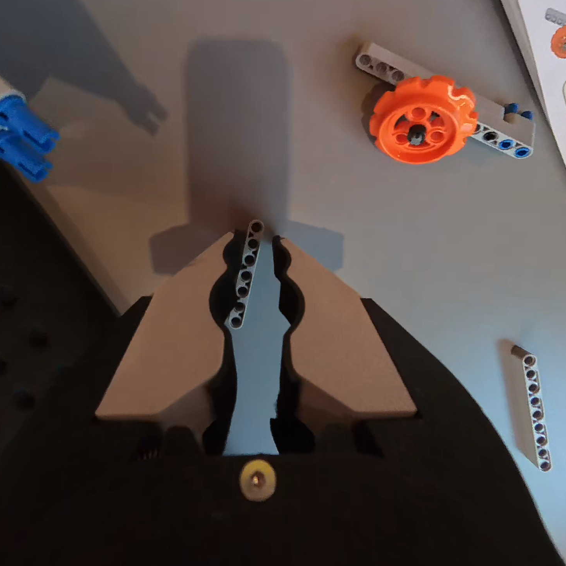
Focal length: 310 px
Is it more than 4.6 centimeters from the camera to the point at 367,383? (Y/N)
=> Y
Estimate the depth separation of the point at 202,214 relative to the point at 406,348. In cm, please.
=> Estimated 7.0 centimeters.
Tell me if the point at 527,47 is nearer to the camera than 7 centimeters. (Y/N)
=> N
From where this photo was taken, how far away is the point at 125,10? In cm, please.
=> Somewhere near 12.7 centimeters.
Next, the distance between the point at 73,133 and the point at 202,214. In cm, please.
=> ~7.1 centimeters
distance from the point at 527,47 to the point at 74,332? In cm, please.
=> Around 24.1 centimeters, point to point.
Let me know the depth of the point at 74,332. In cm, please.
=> Looks like 14.1 centimeters.
